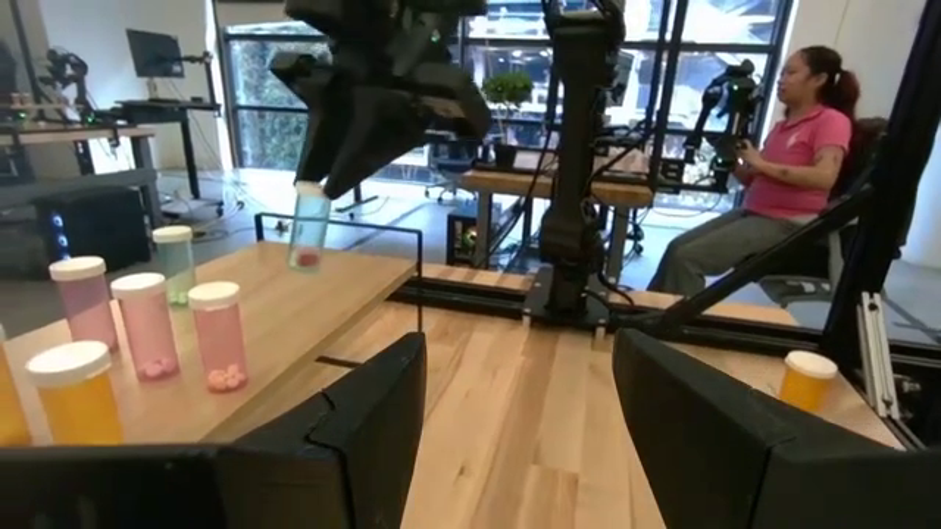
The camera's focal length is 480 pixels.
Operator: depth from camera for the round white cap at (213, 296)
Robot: 10.3 in
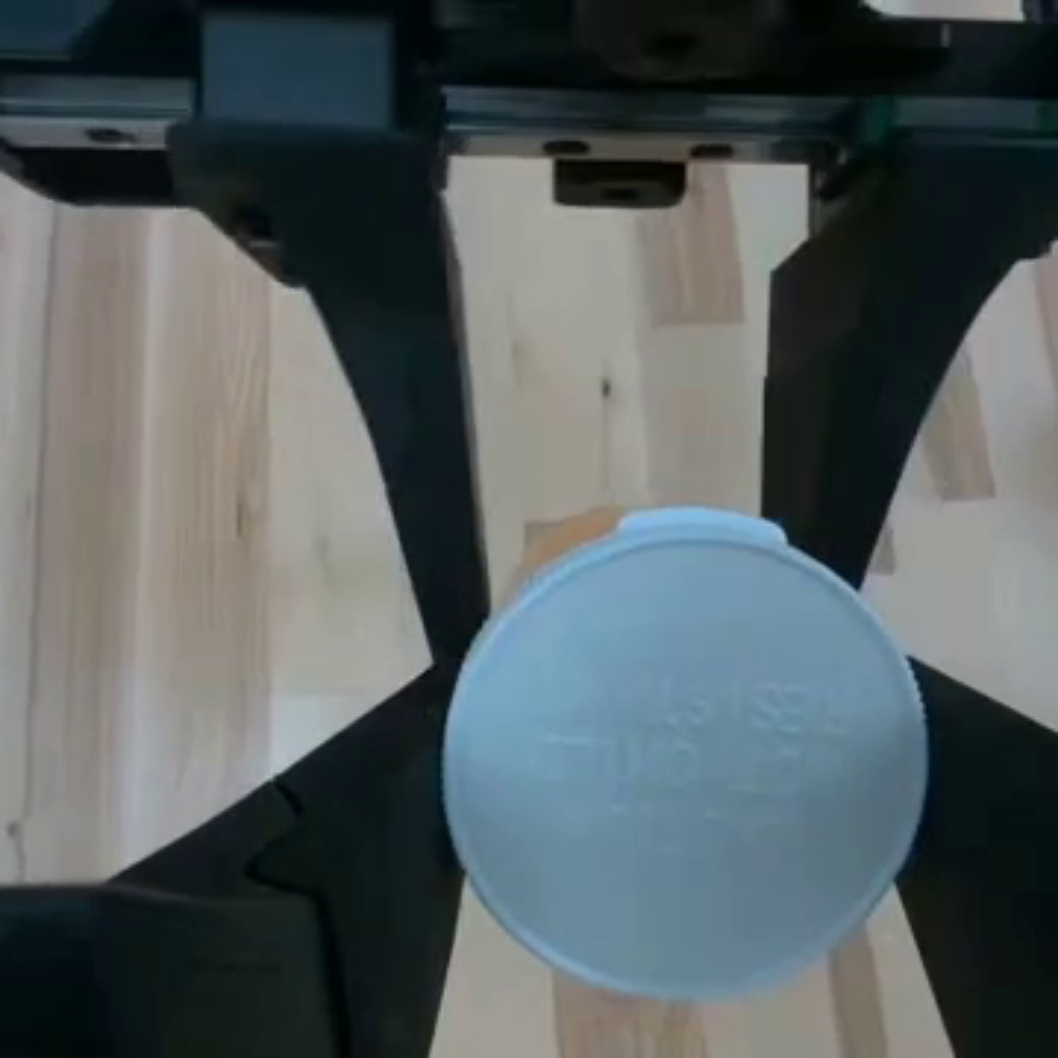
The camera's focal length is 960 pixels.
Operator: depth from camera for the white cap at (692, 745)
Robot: 3.4 in
